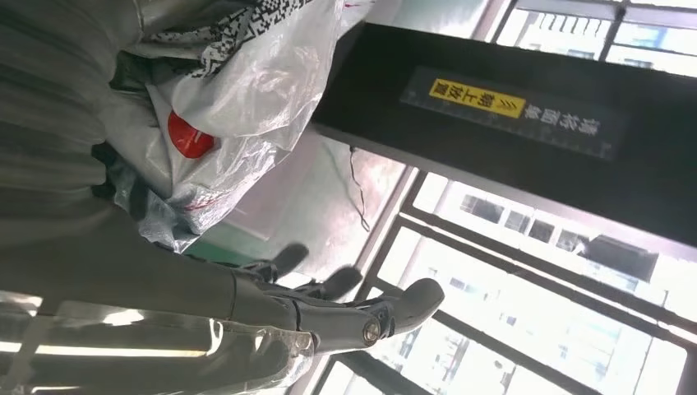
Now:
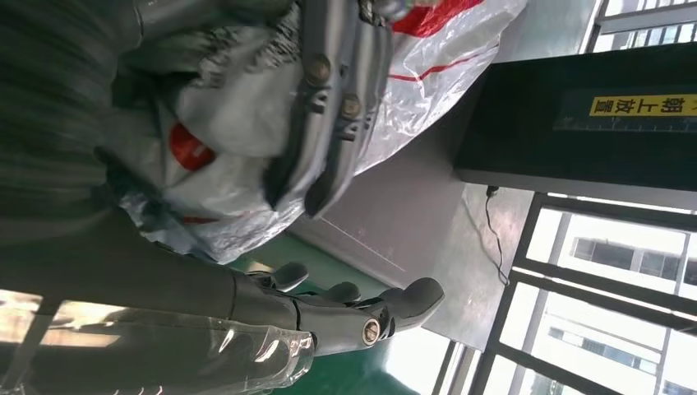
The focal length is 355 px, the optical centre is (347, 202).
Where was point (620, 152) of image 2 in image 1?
[440, 133]
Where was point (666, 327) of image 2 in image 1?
[505, 271]
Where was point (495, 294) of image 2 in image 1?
[355, 238]
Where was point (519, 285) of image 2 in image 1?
[403, 230]
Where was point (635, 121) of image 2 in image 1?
[459, 108]
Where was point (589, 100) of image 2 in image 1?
[432, 80]
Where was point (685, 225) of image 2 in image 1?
[538, 194]
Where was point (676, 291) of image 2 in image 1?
[519, 247]
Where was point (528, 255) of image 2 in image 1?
[415, 205]
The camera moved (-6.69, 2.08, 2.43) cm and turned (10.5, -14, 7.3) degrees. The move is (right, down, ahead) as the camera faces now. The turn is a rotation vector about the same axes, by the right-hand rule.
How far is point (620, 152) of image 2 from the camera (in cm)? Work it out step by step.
In image 1: (440, 133)
Lens distortion: small
Corrected for the turn = (440, 133) rotated by (-10.5, 14, -7.3) degrees = (531, 178)
Shift in x = 531 - 620 = -89 px
Pixels from centre = 531 - 347 = 184 px
Depth = (focal length * move right - pixels from centre * move ahead) / shift = (355 * (-6.69) - 184 * 2.43) / (-89) = (-2374.95 - 447.12) / (-89) = -2822.07 / (-89) = 31.7 cm
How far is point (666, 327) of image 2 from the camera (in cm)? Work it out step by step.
In image 1: (505, 271)
Lens distortion: small
Corrected for the turn = (505, 271) rotated by (-10.5, 14, -7.3) degrees = (652, 328)
Shift in x = 652 - 666 = -14 px
Pixels from centre = 652 - 347 = 305 px
Depth = (focal length * move right - pixels from centre * move ahead) / shift = (355 * (-6.69) - 305 * 2.43) / (-14) = (-2374.95 - 741.15) / (-14) = -3116.1 / (-14) = 222.6 cm
